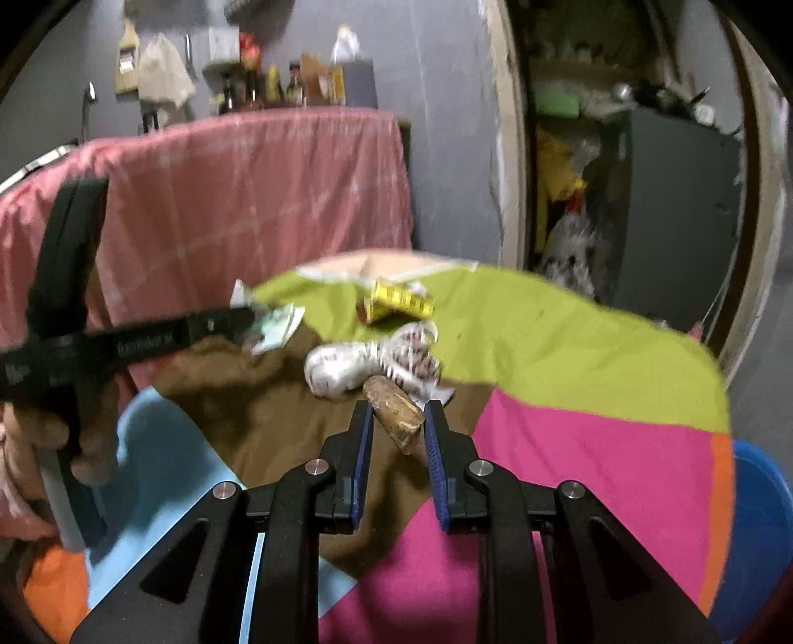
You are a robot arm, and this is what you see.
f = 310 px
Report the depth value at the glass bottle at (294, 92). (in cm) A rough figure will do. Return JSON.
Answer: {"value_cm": 60}
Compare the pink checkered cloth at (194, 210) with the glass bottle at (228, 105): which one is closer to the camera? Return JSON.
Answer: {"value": "pink checkered cloth"}
